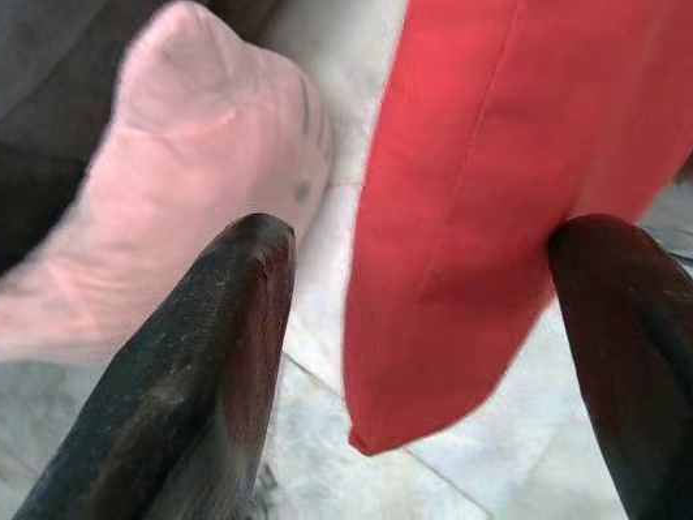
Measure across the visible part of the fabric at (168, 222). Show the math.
Physical span ≈ 36.2 cm
Opposite edges: (86, 359), (271, 52)
Span in pixels = √((271 - 86)² + (359 - 52)²) = 358 px
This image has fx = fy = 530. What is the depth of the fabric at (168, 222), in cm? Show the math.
Depth = focal length × physical span / span in pixels = 530 × 36.2 / 358 = 53.6 cm
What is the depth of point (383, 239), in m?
0.097
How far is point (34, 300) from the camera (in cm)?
49.2
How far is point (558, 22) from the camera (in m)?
0.076
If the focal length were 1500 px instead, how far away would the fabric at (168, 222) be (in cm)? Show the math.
Depth = focal length × physical span / span in pixels = 1500 × 36.2 / 358 = 151.7 cm
